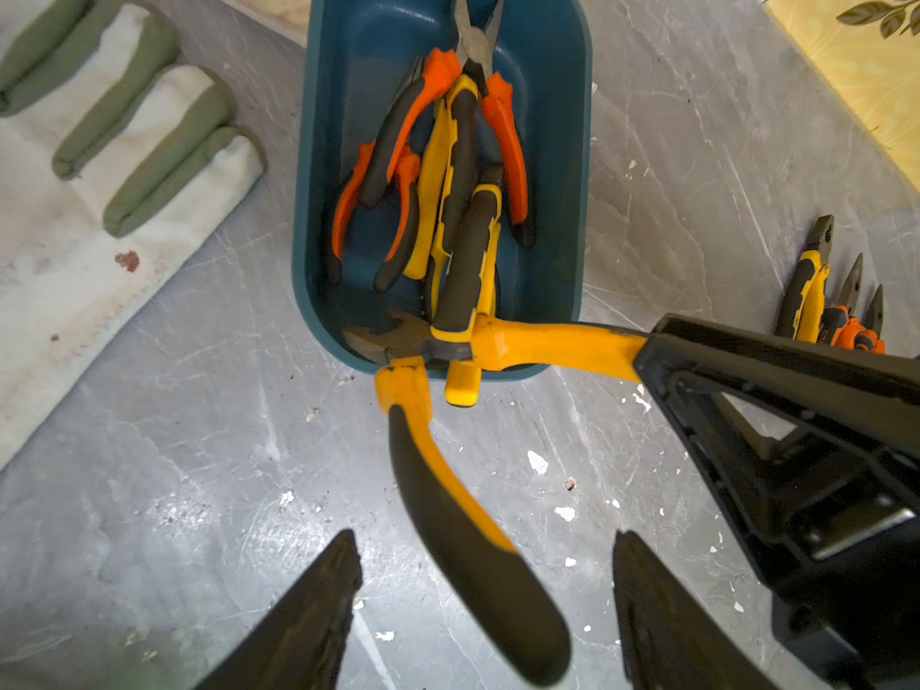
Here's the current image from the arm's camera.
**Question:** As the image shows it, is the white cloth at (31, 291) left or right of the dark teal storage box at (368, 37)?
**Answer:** left

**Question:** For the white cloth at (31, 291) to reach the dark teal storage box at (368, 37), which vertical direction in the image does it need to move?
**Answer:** up

